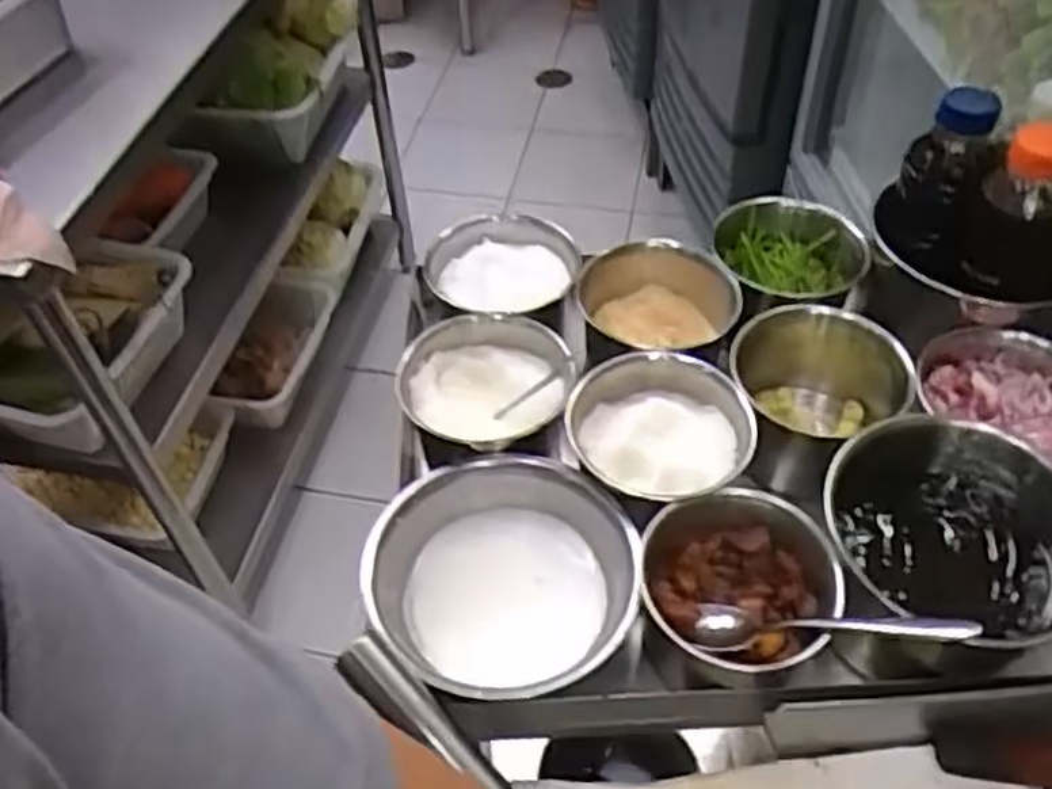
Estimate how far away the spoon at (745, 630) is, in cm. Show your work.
Edges: (693, 627), (982, 627)
Actual span across the line of sight ≈ 16.8 cm
Span in pixels = 982 − 693 = 289 px
Focal length ≈ 920 px
Depth = focal length × actual span / span in pixels = 920 × 16.8 / 289 = 53.5 cm
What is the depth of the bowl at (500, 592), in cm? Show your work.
Edges: (359, 578), (640, 578)
Actual span across the line of sight ≈ 18.6 cm
Span in pixels = 640 − 359 = 281 px
Depth = focal length × actual span / span in pixels = 920 × 18.6 / 281 = 60.9 cm
